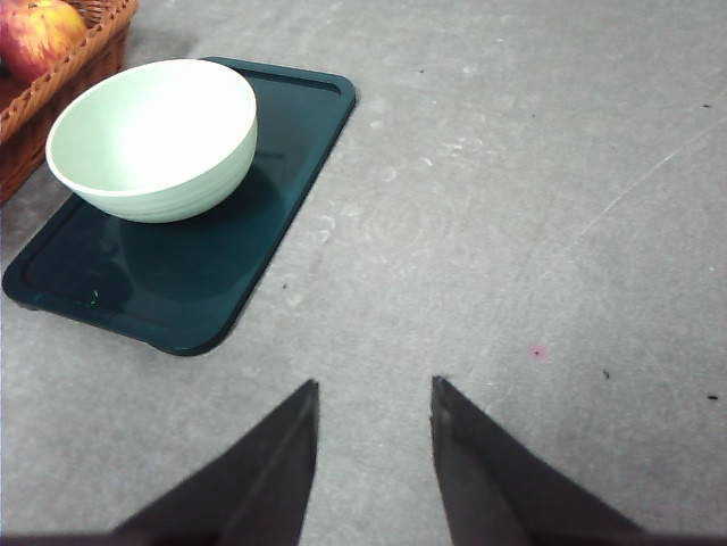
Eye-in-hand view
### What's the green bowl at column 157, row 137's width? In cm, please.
13.0

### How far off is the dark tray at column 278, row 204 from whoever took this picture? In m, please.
0.362

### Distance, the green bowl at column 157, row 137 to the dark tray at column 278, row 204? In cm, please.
11.0

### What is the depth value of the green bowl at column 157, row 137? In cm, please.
38.4

